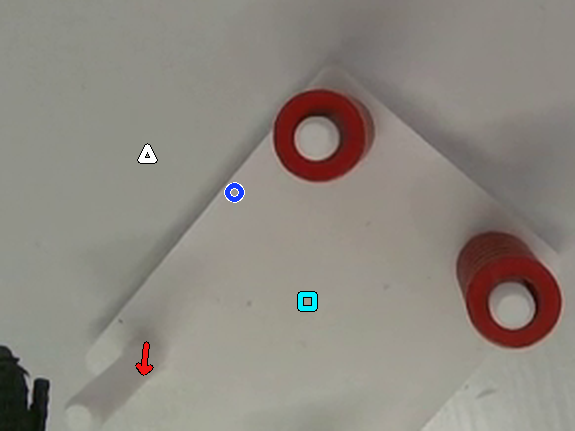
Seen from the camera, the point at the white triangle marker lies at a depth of 32.1 centimetres.
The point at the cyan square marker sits 31.1 centimetres from the camera.
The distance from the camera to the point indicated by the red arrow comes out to 30.4 centimetres.
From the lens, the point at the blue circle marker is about 31.0 centimetres away.
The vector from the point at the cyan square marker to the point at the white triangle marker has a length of 8.9 centimetres.
